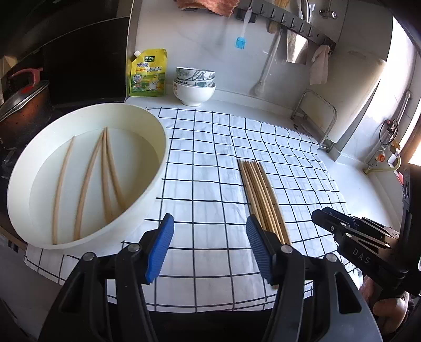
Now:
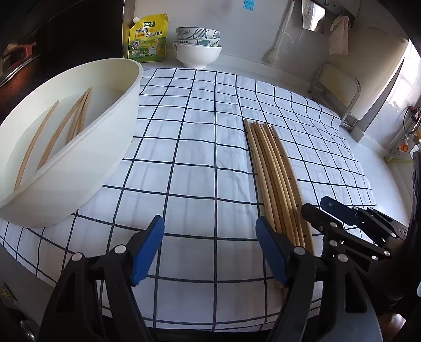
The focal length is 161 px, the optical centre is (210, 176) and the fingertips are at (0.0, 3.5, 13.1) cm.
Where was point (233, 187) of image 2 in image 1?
[235, 214]
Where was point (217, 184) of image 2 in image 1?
[224, 214]
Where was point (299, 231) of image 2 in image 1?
[282, 240]
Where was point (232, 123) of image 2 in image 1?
[230, 163]
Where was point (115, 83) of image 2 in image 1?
[130, 125]
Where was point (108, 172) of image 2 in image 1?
[143, 205]
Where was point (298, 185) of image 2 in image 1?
[280, 208]
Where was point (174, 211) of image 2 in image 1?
[199, 234]
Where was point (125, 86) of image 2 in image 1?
[141, 130]
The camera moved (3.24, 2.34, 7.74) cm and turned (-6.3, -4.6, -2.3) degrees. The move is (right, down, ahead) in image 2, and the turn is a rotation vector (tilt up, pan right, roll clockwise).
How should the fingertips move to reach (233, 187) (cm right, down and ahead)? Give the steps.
Match in image 1: (235, 214)
Lens distortion: small
Without the rotation = (235, 214) rotated by (6.3, 4.6, 2.3) degrees = (247, 197)
Parallax in x = 247 - 233 = 14 px
Pixels from centre = 247 - 210 = 37 px
Depth = (focal length · move right - pixels from centre · move ahead) / parallax = (161 · 3.24 - 37 · 7.74) / 14 = (521.64 - 286.38) / 14 = 235.26 / 14 = 16.8 cm
Right of the camera = (x - centre x) · depth / focal length = (233 - 210) · 16.8 / 161 = 2.4 cm
Down from the camera = (y - centre y) · depth / focal length = (187 - 176) · 16.8 / 161 = 1.1 cm
From the fingertips = (right, down, depth) - fingertips = (2.4, 1.1, 16.8) - (0.0, 3.5, 13.1) = (2.4, -2.4, 3.7) cm
Between the fingers? no
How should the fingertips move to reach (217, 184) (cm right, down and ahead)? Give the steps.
Match in image 1: (224, 214)
Lens distortion: small
Without the rotation = (224, 214) rotated by (6.3, 4.6, 2.3) degrees = (236, 197)
Parallax in x = 236 - 217 = 19 px
Pixels from centre = 236 - 210 = 26 px
Depth = (focal length · move right - pixels from centre · move ahead) / parallax = (161 · 3.24 - 26 · 7.74) / 19 = (521.64 - 201.24) / 19 = 320.4 / 19 = 16.9 cm
Right of the camera = (x - centre x) · depth / focal length = (217 - 210) · 16.9 / 161 = 0.7 cm
Down from the camera = (y - centre y) · depth / focal length = (184 - 176) · 16.9 / 161 = 0.8 cm
From the fingertips = (right, down, depth) - fingertips = (0.7, 0.8, 16.9) - (0.0, 3.5, 13.1) = (0.7, -2.7, 3.8) cm
Between the fingers? no
